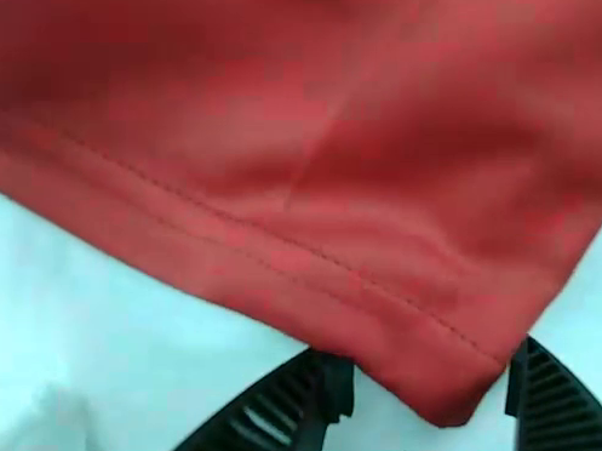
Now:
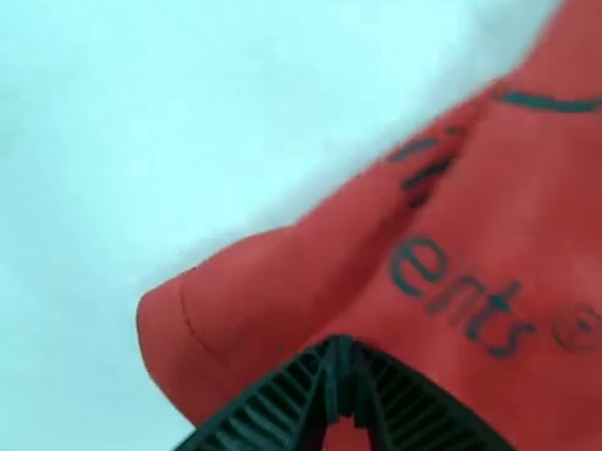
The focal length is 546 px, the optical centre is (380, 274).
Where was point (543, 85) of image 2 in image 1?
out of view
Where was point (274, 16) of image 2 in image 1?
out of view
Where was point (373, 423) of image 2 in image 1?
on the gripper
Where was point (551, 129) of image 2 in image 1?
out of view
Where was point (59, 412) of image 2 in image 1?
out of view
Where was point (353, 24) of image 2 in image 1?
out of view
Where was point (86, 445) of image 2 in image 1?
out of view
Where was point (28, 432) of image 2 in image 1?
out of view
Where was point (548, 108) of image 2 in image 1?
out of view
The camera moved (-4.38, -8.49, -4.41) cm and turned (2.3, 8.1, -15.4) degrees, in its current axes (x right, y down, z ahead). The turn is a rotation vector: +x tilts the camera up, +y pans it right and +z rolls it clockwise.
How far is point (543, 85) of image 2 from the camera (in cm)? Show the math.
In image 1: out of view, so can't triangulate
Estimated depth ≈ 12.1 cm
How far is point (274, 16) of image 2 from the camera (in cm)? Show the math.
In image 1: out of view, so can't triangulate
Estimated depth ≈ 12.7 cm
